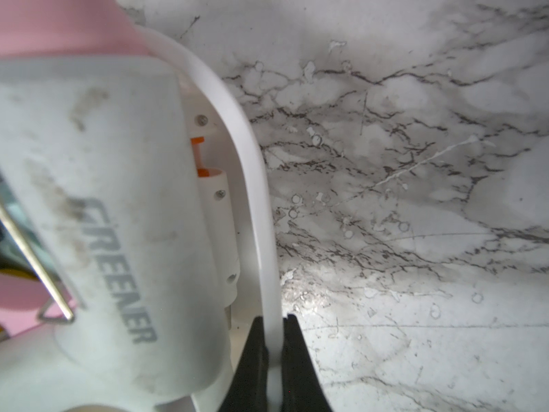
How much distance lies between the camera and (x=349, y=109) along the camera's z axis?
0.378ft

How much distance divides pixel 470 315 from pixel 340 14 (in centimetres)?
16.0

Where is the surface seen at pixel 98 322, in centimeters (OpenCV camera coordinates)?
(-5.2, 3.2, 6.9)

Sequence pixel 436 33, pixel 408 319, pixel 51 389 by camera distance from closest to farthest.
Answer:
1. pixel 51 389
2. pixel 436 33
3. pixel 408 319

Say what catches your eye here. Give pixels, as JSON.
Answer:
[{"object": "storage box", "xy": [261, 199]}]

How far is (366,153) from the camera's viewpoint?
11.8cm

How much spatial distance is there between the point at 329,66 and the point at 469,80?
64 millimetres

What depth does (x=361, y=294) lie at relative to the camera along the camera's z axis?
0.440ft

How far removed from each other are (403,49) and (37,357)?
0.605 feet

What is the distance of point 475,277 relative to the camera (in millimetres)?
122

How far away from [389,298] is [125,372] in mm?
127

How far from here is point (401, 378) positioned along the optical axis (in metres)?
0.14

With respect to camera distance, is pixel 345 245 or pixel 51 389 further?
pixel 345 245

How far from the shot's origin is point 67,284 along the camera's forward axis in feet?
0.21

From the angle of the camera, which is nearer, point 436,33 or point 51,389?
point 51,389

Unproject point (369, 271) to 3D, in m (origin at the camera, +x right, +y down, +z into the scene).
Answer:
(0.054, 0.034, 0.131)

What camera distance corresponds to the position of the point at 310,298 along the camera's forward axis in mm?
140

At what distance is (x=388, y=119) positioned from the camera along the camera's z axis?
11.3cm
